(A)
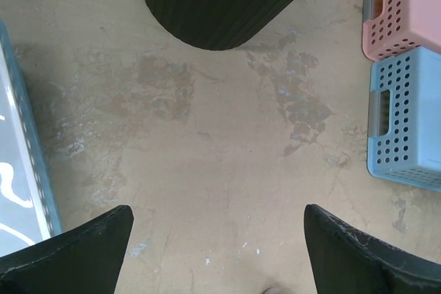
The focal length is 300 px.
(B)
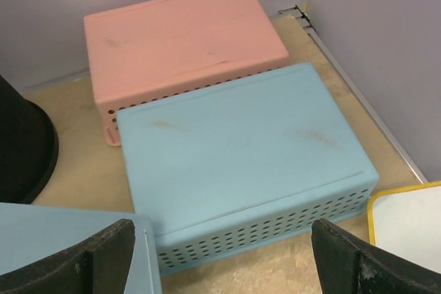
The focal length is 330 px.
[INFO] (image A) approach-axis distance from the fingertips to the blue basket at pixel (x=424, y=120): 10.2 in
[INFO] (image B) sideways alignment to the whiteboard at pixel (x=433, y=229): 8.9 in to the right
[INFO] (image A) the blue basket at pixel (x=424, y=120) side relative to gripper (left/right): right
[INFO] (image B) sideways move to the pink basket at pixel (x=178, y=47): 2.6 in to the left
